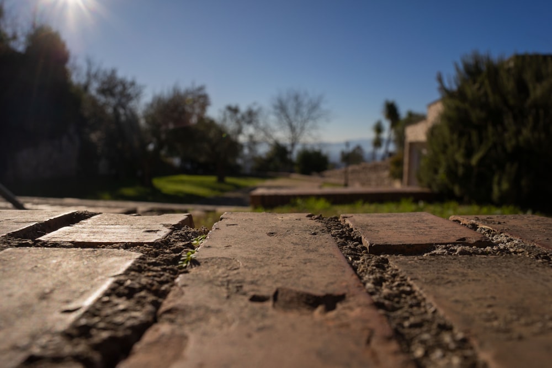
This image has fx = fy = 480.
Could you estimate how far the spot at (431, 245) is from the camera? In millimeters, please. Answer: 454mm
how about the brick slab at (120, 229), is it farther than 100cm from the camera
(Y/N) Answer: N
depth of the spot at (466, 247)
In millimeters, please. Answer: 455mm
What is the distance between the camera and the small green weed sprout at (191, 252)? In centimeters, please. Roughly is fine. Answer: 44cm
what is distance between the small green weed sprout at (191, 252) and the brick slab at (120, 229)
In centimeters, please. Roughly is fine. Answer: 9cm
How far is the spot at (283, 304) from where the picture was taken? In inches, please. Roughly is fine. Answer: 15in
